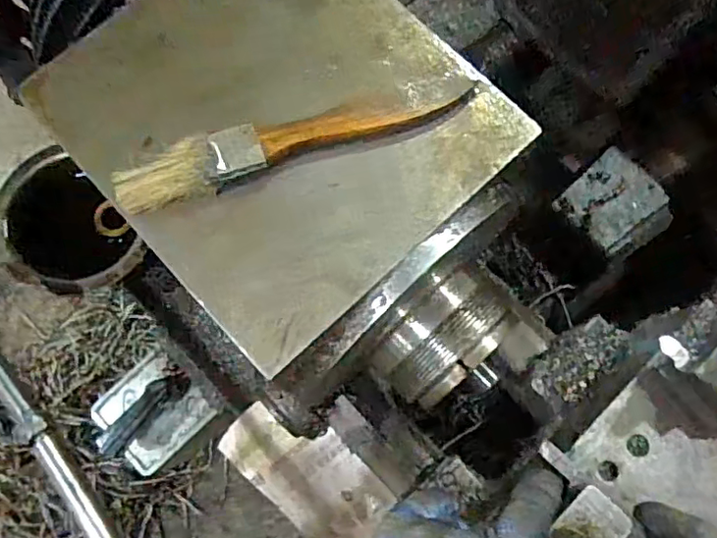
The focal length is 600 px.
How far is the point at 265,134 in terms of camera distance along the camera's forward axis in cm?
24.2

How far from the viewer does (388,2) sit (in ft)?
0.885

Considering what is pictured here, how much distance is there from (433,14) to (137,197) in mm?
326

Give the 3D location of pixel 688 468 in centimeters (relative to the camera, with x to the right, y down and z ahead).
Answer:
(17.1, 10.4, 31.3)

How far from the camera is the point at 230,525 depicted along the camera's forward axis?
3.807 feet

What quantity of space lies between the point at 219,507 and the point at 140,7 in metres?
1.079

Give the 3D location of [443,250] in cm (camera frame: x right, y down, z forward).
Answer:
(3.4, -0.7, 24.2)

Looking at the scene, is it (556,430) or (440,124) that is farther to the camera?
(556,430)

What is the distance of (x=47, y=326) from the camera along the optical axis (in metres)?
1.311

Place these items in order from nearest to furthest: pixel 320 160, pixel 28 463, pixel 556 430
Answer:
pixel 320 160 → pixel 556 430 → pixel 28 463

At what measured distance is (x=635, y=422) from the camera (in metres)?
0.317

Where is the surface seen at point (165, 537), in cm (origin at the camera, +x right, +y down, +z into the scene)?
(-37.0, 51.6, 115.5)

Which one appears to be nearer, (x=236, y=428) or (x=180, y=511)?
(x=236, y=428)

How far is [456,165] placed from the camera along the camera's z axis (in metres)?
0.249

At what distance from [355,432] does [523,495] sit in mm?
136

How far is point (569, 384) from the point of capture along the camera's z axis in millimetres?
367

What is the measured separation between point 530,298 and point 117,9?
65.7 cm

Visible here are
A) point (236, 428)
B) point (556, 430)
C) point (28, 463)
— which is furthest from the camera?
point (28, 463)

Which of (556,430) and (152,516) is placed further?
(152,516)

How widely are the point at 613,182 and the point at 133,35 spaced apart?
749 millimetres

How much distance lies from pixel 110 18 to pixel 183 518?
110.1cm

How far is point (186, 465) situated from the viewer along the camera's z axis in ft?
3.867

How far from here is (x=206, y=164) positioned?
0.782ft
